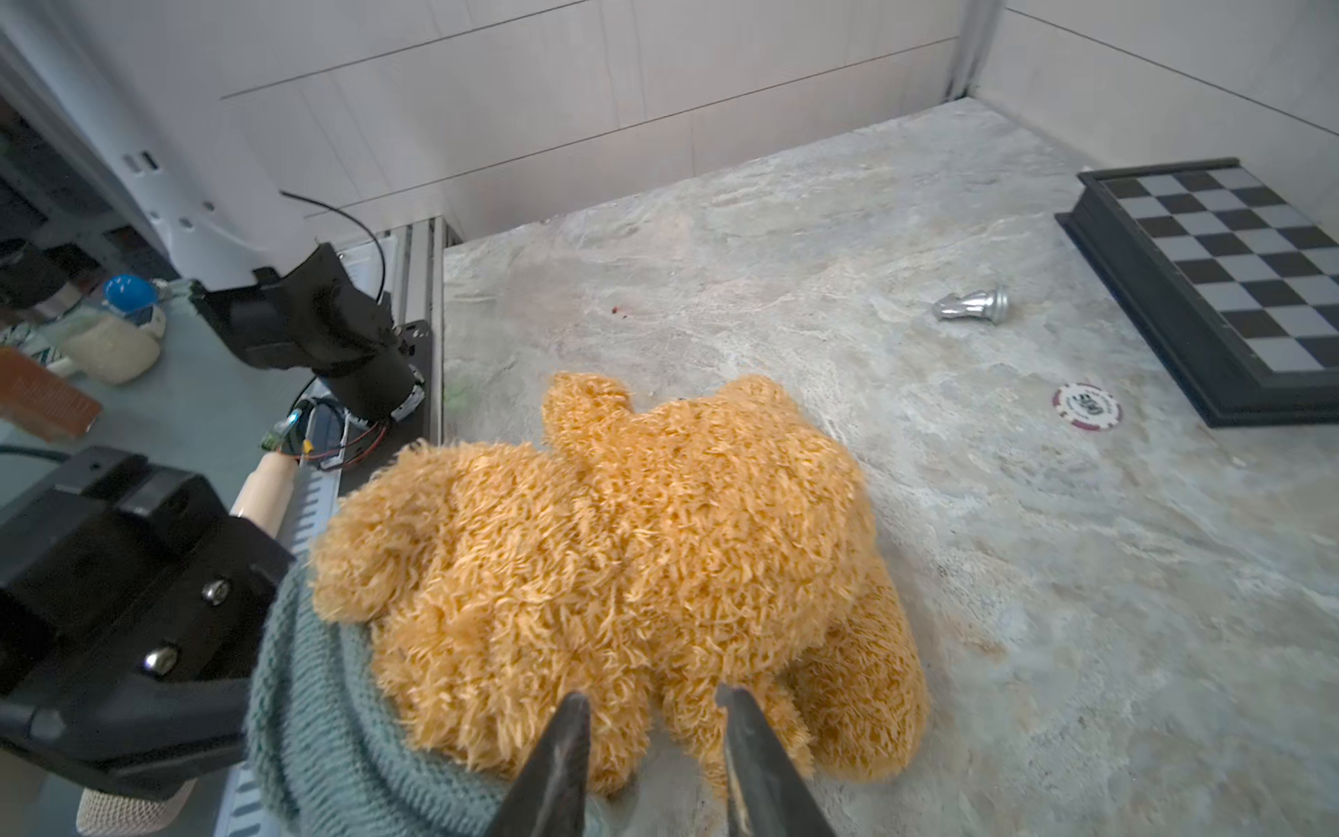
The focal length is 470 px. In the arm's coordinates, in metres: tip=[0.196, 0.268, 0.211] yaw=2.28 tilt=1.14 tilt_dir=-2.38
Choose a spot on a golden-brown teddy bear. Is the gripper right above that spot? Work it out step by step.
Golden-brown teddy bear: pixel (616, 536)
Going straight down, the gripper lands at: (680, 800)
Offset right in the picture ≈ -0.011 m
Offset up in the picture ≈ 0.056 m
Picture right, in the arm's axes = (cos(yaw), sin(yaw)) = (cos(2.28), sin(2.28)) = (-0.651, 0.759)
Picture up, in the arm's axes = (-sin(yaw), cos(yaw)) = (-0.759, -0.651)
Move = offset right * picture right + offset up * picture up = -0.011 * (-0.651, 0.759) + 0.056 * (-0.759, -0.651) = (-0.035, -0.045) m
Target = tip + move = (0.196, 0.268) + (-0.035, -0.045) = (0.161, 0.223) m
Distance to move = sqrt((-0.035)^2 + (-0.045)^2) = 0.057 m
Lined up (within 0.02 m)? 0.057 >= 0.02, so no
